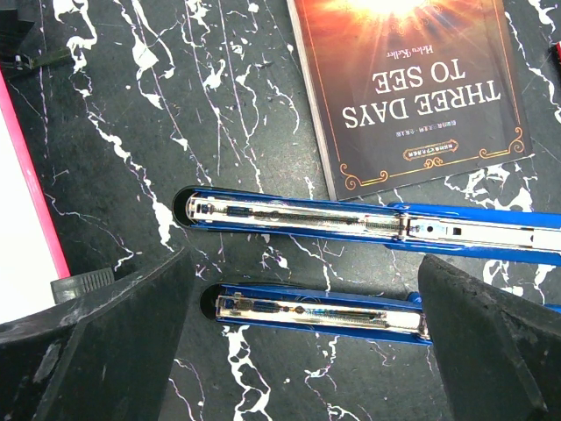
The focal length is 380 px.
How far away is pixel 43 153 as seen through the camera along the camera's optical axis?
0.26 meters

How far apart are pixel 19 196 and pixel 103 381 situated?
16.6 cm

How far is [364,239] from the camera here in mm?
239

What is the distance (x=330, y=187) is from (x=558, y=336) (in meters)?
0.18

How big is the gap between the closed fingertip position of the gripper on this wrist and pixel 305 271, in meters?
0.11

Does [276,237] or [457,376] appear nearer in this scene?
[457,376]

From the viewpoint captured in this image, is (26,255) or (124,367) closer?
(124,367)

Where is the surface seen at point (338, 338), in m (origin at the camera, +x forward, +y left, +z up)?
(0.259, -0.041, -0.089)

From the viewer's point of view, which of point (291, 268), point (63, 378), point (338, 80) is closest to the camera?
point (63, 378)

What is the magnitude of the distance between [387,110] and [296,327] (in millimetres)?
150

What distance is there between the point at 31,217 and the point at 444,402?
28.8 cm

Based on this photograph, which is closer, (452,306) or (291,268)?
(452,306)

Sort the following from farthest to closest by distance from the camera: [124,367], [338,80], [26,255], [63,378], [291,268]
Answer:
[291,268], [338,80], [26,255], [124,367], [63,378]

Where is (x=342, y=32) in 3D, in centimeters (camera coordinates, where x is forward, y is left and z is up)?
(24.0, -4.0, 11.4)

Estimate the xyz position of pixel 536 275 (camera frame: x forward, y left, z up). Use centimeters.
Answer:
(25.6, -18.3, -4.7)

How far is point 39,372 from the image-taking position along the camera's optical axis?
0.07m

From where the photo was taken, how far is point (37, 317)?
0.287 ft

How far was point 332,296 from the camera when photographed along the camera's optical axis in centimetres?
23.8

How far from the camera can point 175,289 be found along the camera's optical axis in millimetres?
133

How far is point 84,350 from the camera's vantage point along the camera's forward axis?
81 mm

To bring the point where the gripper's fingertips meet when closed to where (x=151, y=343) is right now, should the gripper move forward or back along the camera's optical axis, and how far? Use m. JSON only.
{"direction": "back", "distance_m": 0.035}

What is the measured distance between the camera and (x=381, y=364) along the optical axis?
0.26 m

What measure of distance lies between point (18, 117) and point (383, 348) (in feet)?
0.95

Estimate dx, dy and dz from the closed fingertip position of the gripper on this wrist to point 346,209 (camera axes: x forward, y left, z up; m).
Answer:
(0.087, -0.033, 0.020)

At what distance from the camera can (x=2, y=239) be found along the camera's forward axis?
0.21 meters

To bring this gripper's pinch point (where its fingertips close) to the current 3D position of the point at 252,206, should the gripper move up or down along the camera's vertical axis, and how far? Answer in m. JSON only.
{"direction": "up", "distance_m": 0.022}

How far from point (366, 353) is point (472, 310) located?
0.587 ft
